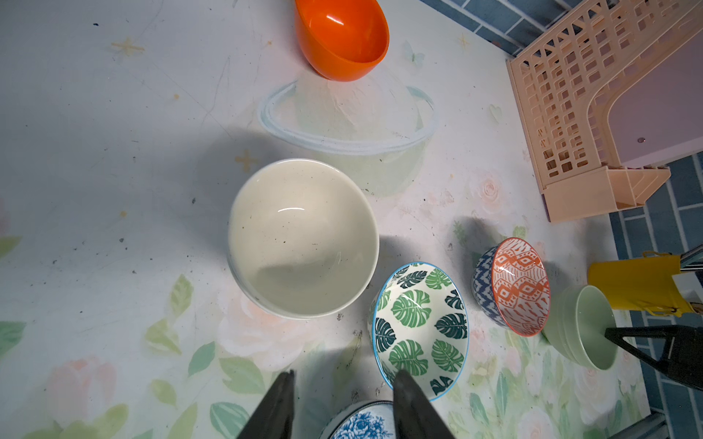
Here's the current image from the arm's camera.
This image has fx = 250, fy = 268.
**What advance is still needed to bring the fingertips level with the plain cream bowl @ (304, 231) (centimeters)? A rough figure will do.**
15 cm.

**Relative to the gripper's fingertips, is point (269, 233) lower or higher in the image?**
Higher.

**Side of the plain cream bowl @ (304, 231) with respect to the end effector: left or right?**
Left!

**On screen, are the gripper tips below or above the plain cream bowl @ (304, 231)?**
Below.

